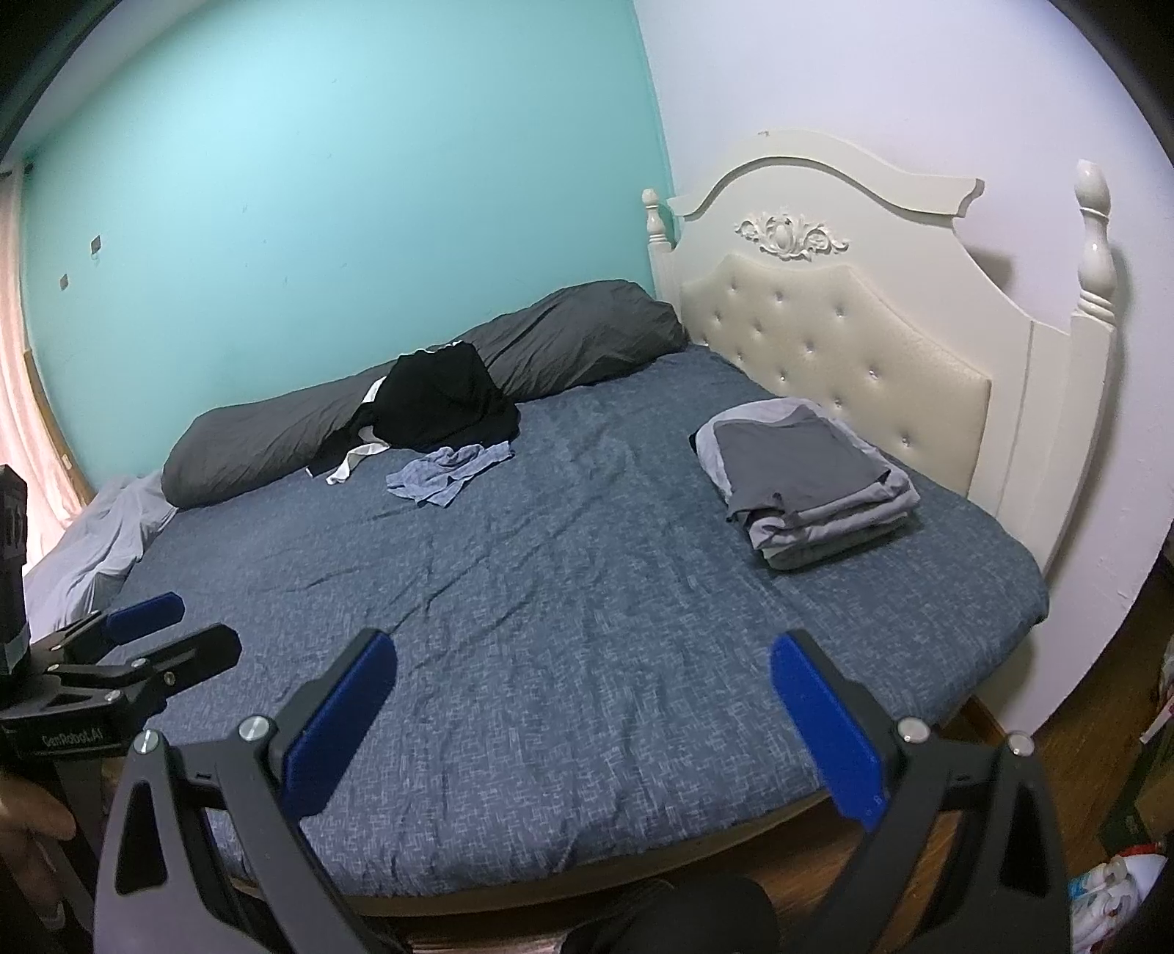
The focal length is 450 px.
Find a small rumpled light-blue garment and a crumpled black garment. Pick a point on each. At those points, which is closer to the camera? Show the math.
Small rumpled light-blue garment: at (448, 474), depth ≈ 98.0 cm
Crumpled black garment: at (441, 404), depth ≈ 120.9 cm
Depths: 98.0 < 120.9
Closer to the camera: small rumpled light-blue garment
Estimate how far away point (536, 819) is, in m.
0.363
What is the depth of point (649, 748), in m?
0.406
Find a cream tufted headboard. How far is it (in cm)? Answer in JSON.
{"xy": [844, 331], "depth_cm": 73.4}
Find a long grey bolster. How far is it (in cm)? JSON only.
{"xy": [294, 434], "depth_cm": 115.7}
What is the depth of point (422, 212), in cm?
120.3
